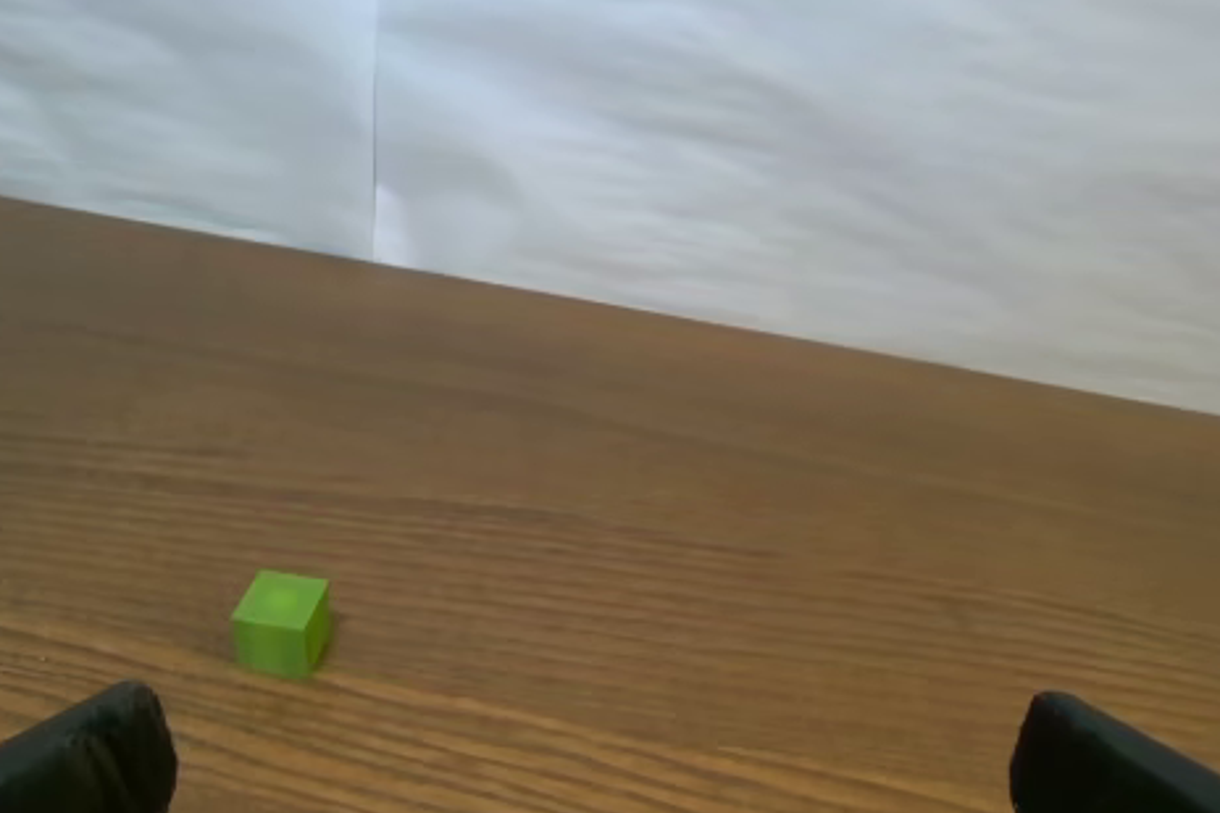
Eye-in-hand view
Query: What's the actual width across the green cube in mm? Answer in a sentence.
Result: The green cube has a width of 36mm.
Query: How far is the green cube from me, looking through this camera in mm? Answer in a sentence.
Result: The green cube lies at roughly 304mm from the camera.
